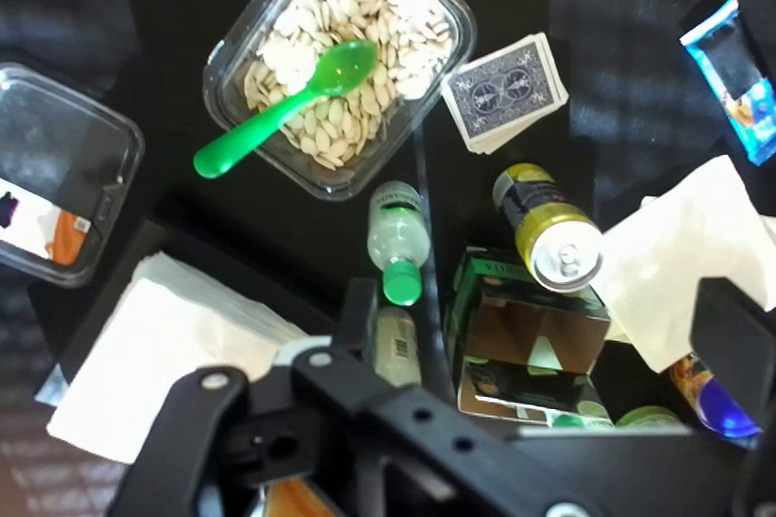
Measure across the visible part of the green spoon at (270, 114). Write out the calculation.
True span ≈ 16.0 cm
Edges: (193, 165), (376, 47)
Span in pixels = sqrt((376 - 193)^2 + (165 - 47)^2) = 218 px
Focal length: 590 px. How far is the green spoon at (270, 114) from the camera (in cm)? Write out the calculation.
Distance from the camera = focal length * true span / span in pixels = 590 * 16.0 / 218 = 43.3 cm
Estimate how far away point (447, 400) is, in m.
0.637
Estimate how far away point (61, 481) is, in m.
0.645
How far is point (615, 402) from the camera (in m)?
0.662
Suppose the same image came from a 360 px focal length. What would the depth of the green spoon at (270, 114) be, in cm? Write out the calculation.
Distance from the camera = focal length * true span / span in pixels = 360 * 16.0 / 218 = 26.4 cm
